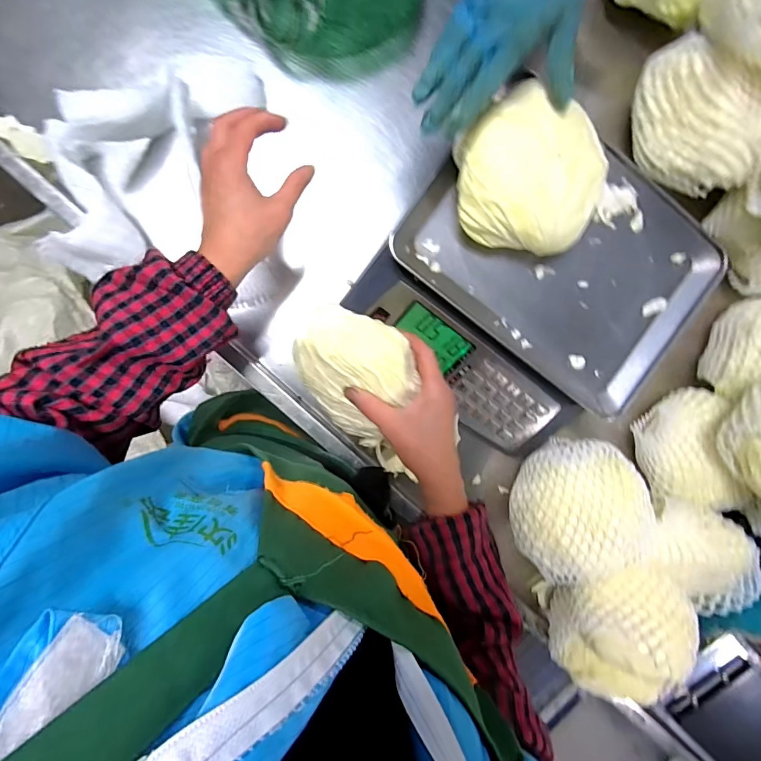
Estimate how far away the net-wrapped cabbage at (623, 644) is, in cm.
52.6
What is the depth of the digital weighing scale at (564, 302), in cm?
49.6
